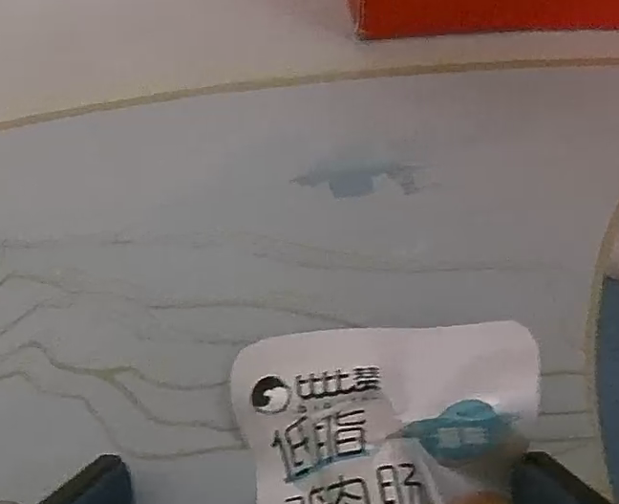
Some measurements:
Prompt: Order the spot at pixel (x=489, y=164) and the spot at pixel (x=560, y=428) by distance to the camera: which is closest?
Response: The spot at pixel (x=560, y=428)

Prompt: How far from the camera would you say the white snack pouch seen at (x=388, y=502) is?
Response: 156 mm

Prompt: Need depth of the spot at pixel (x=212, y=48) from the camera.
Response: 235 mm

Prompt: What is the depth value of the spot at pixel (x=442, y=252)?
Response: 191 mm

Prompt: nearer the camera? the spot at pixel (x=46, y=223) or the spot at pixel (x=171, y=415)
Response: The spot at pixel (x=171, y=415)

